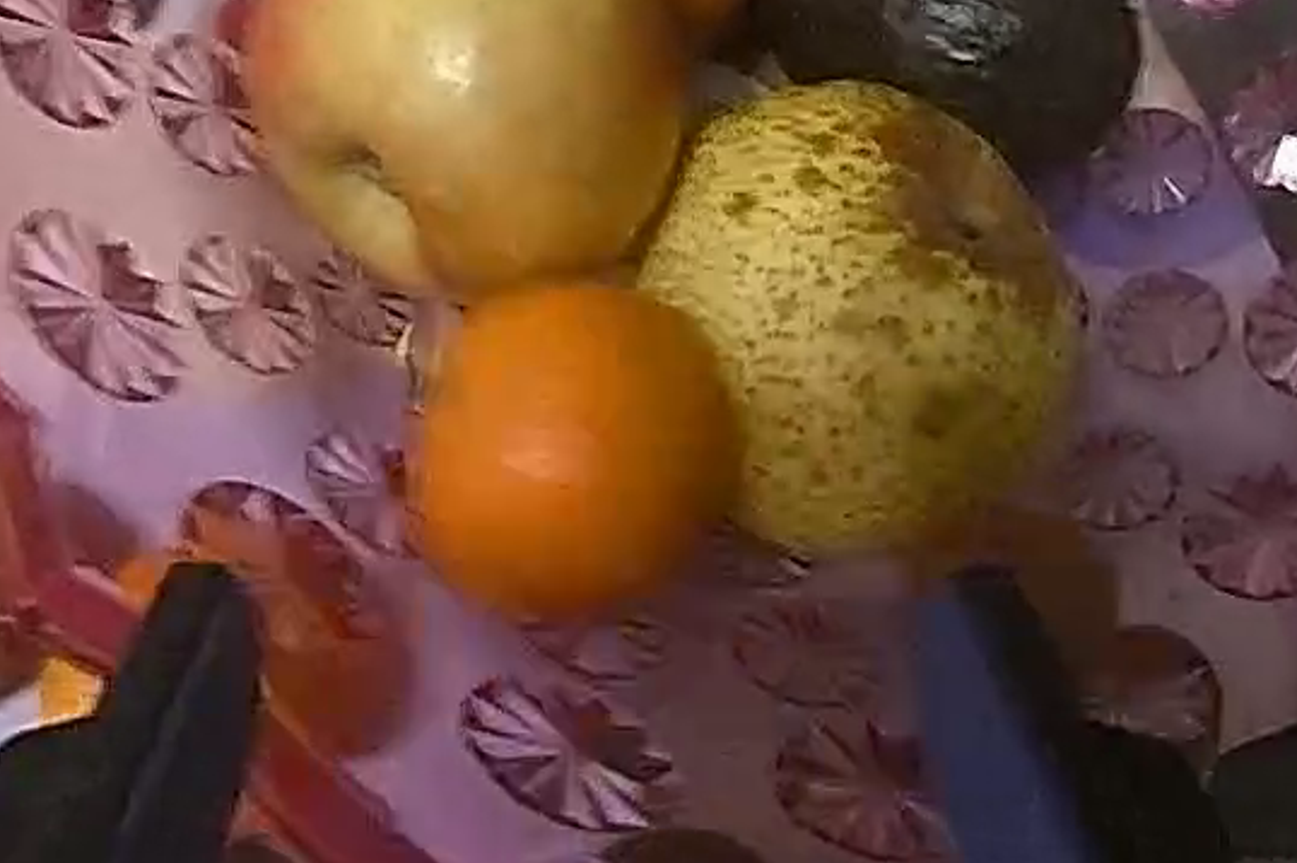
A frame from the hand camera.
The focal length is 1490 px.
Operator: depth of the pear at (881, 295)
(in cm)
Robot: 19
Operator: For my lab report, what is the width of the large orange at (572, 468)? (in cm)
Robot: 4
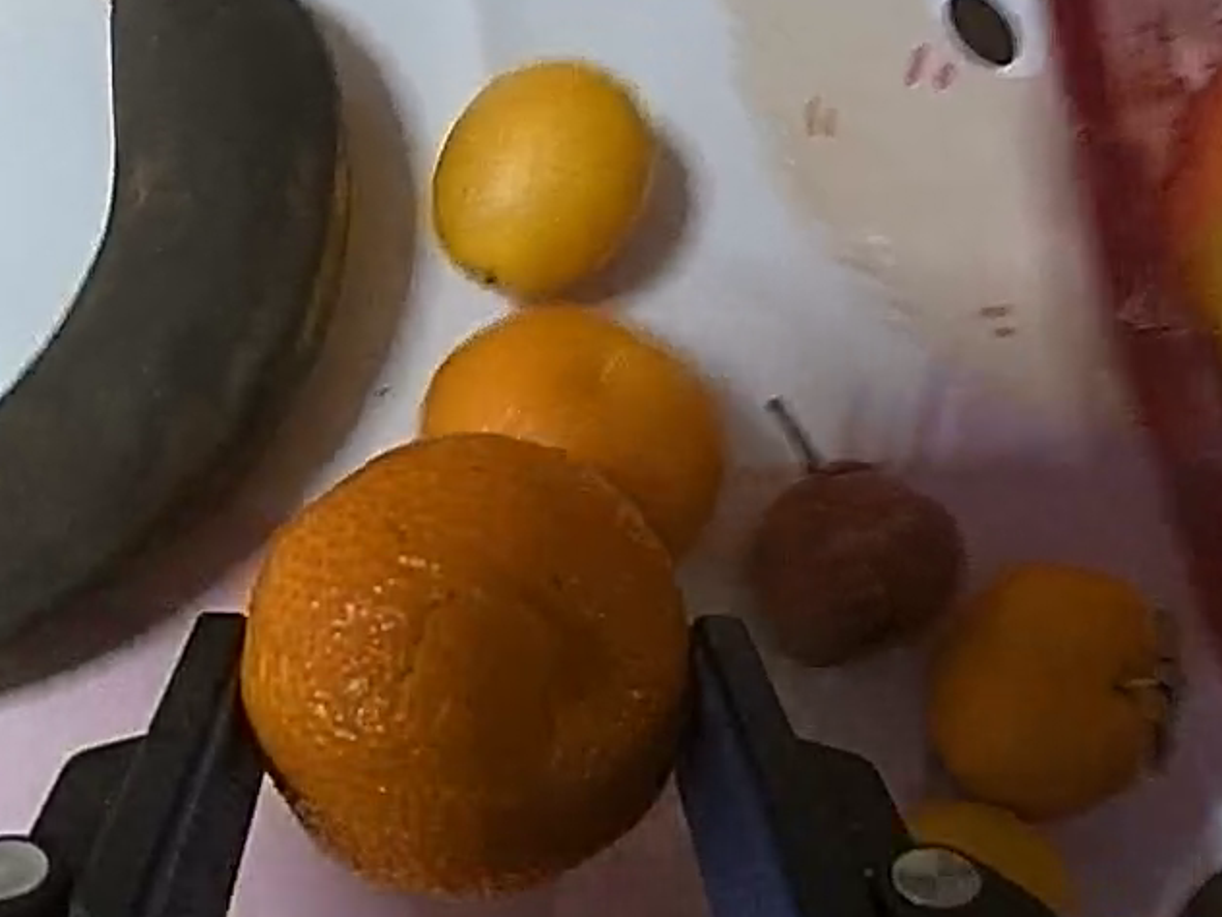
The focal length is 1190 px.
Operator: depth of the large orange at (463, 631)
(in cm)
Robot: 10
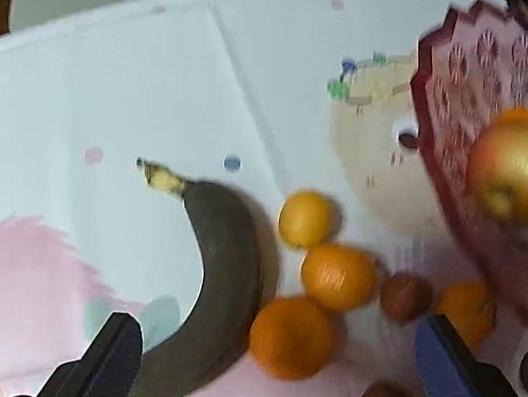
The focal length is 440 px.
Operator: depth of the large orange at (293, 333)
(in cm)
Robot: 21
